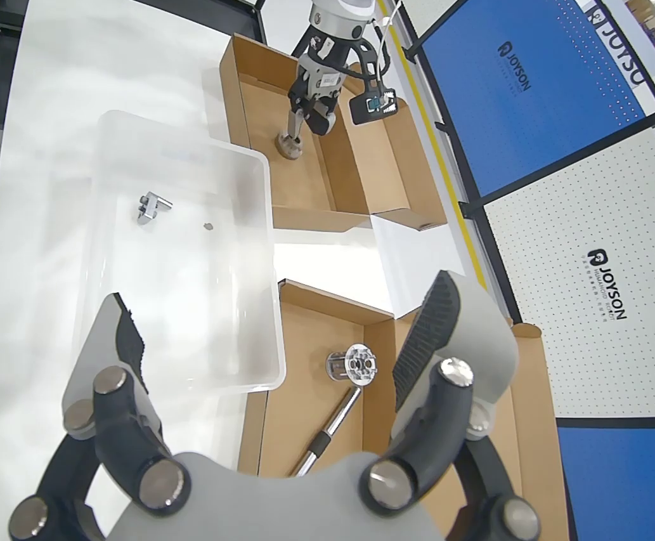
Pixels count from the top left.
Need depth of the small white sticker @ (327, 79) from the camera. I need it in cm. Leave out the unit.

42.9

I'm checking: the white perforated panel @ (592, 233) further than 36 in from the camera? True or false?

True

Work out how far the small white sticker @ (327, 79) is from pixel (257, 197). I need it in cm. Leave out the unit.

20.5

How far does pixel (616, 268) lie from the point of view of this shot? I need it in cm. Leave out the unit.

164.6

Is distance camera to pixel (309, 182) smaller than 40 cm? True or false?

False

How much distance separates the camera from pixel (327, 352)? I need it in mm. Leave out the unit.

481

